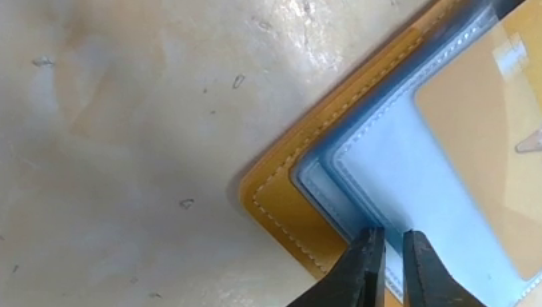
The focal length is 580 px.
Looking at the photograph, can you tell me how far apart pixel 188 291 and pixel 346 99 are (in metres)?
0.057

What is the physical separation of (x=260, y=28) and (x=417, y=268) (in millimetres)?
58

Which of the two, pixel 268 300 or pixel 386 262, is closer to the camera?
pixel 386 262

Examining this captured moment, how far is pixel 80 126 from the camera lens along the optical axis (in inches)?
4.59

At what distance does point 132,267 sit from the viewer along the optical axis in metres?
0.131

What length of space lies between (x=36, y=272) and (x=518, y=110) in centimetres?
11.6

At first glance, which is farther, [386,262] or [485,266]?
[485,266]

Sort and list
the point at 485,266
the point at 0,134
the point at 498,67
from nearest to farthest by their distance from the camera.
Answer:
the point at 0,134 → the point at 498,67 → the point at 485,266

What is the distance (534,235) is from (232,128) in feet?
0.319

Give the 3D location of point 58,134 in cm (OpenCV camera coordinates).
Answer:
(-3.8, -0.3, 11.6)

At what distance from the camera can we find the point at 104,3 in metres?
0.111

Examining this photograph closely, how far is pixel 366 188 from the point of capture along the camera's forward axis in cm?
13.7

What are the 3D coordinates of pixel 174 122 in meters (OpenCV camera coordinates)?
(-0.019, -0.006, 0.123)

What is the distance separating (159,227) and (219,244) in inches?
0.58

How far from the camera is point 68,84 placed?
113mm

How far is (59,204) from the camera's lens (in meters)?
0.120

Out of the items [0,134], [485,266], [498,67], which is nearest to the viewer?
[0,134]

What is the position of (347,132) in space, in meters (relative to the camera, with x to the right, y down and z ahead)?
(0.018, -0.005, 0.130)

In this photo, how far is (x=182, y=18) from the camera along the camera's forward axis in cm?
11.7

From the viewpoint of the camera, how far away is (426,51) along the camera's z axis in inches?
5.18

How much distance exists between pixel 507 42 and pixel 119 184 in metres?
0.094

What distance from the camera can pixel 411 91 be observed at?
13.1 cm

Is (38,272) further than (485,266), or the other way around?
(485,266)
